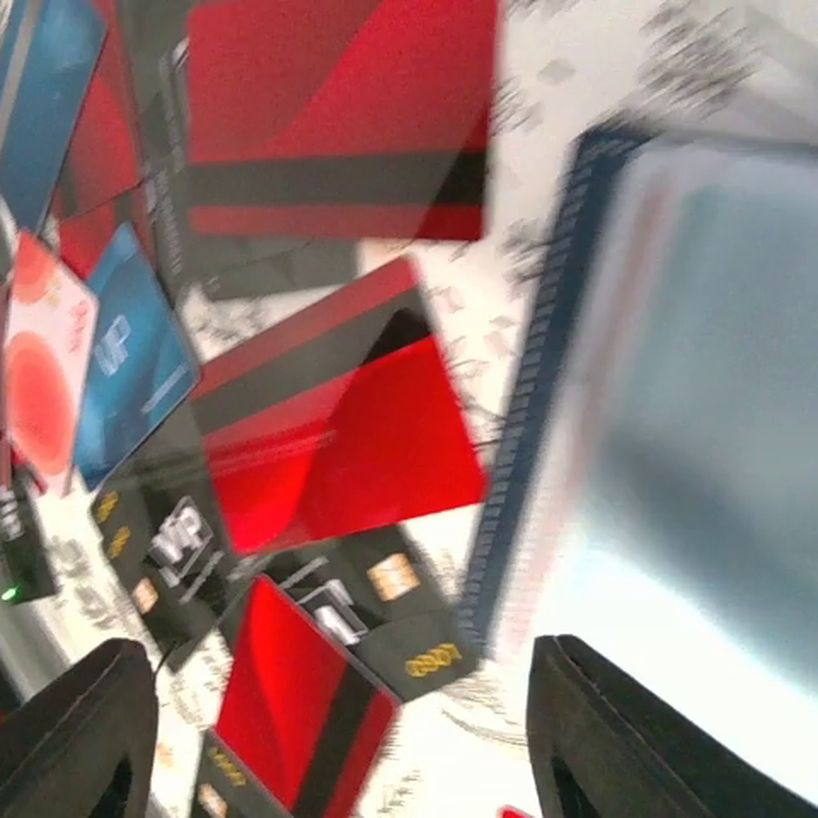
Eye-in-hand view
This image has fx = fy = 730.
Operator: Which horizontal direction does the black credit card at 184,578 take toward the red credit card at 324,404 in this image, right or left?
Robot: Right
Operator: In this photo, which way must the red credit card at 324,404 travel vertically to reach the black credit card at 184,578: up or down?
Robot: Down
